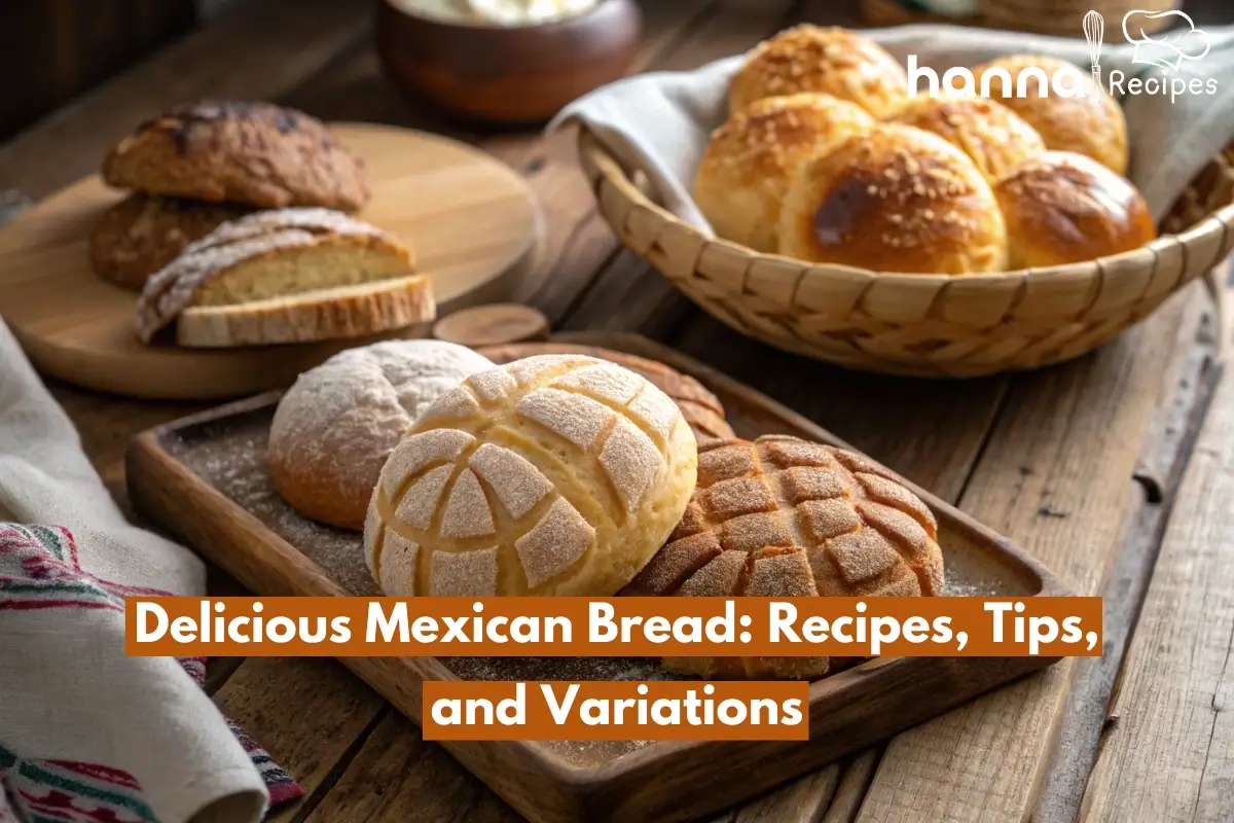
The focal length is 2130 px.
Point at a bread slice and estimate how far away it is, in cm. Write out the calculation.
Location: (285, 283)
Edges: (140, 297), (424, 278)
Span in the image = √((424 - 140)² + (297 - 278)²) = 285 px
Real span ≈ 11.8 cm
Depth = focal length × real span / span in the image = 2130 × 11.8 / 285 = 88.2 cm
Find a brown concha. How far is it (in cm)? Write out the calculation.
Location: (791, 539)
Edges: (623, 592), (932, 514)
Span in the image = √((932 - 623)² + (592 - 514)²) = 319 px
Real span ≈ 10.3 cm
Depth = focal length × real span / span in the image = 2130 × 10.3 / 319 = 68.8 cm
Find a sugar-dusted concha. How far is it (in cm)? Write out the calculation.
Location: (532, 485)
Edges: (364, 539), (692, 433)
Span in the image = √((692 - 364)² + (539 - 433)²) = 345 px
Real span ≈ 11.0 cm
Depth = focal length × real span / span in the image = 2130 × 11.0 / 345 = 67.9 cm
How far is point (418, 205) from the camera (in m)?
1.016
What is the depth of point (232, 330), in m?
0.863
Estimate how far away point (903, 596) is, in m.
0.681
